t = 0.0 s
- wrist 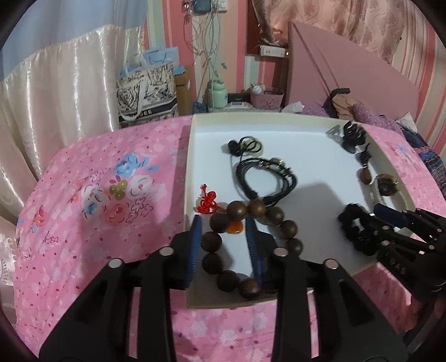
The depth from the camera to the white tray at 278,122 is 10.2 in.
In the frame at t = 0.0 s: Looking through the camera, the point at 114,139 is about 10.3 in away.
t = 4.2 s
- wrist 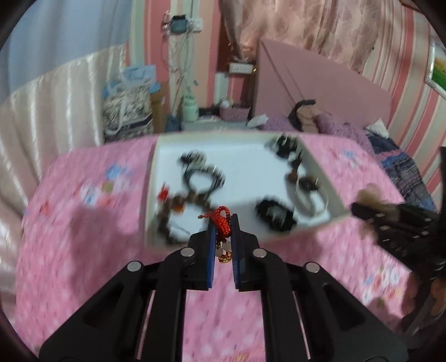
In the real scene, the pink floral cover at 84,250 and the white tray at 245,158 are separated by 13.7 in, point to point.
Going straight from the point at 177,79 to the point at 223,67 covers 11.8 in.
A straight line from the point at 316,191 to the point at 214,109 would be 38.3 in long.
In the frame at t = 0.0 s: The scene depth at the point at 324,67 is 29.1 in.
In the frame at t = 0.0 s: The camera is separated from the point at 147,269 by 2.4 in.
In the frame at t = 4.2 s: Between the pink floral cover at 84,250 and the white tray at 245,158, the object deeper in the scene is the white tray.
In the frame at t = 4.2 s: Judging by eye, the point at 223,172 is 12.9 in from the camera.
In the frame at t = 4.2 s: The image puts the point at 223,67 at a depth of 36.3 in.
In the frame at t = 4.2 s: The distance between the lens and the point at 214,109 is 43.2 in.
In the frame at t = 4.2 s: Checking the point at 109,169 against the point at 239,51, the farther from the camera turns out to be the point at 239,51.
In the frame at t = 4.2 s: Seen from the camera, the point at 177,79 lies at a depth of 36.2 in.
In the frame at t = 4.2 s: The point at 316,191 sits 11.4 in from the camera.
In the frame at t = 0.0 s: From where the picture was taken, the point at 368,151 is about 9.1 in away.
